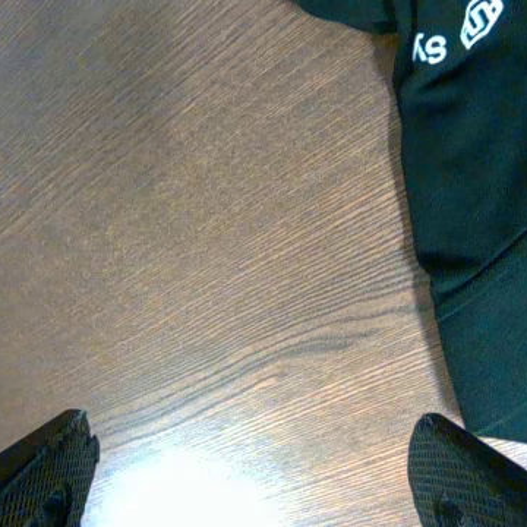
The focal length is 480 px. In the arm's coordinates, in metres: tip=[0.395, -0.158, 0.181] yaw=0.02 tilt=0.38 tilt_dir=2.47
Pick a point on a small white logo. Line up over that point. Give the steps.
Small white logo: at (470, 35)
Spot straight below the gripper: (349, 263)
Error right in the picture: about 0.052 m
Error up in the picture: about 0.113 m
Picture right, in the arm's axes = (cos(yaw), sin(yaw)) = (cos(0.02), sin(0.02)) = (1.000, 0.020)
Picture up, in the arm's axes = (-sin(yaw), cos(yaw)) = (-0.020, 1.000)
Move = error right * picture right + error up * picture up = 0.052 * (1.000, 0.020) + 0.113 * (-0.020, 1.000) = (0.050, 0.114) m
Goal = tip + move = (0.395, -0.158) + (0.050, 0.114) = (0.445, -0.044) m
Length of the move = sqrt(0.050^2 + 0.114^2) = 0.124 m
Lined up before the move (within 0.02 m)? 0.124 >= 0.02, so no
